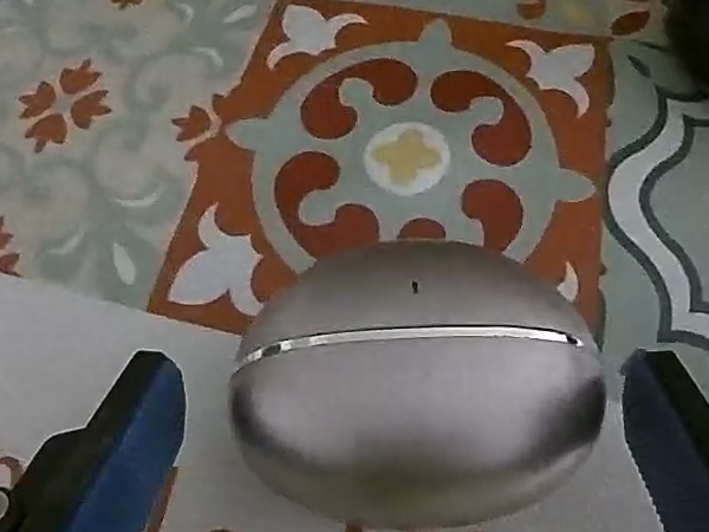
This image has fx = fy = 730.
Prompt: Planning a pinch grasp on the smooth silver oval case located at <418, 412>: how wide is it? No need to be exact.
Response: 61 mm.

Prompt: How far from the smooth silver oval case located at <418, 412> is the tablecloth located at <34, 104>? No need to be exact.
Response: 135 mm.

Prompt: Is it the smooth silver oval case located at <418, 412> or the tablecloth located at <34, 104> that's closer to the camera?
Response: The smooth silver oval case.

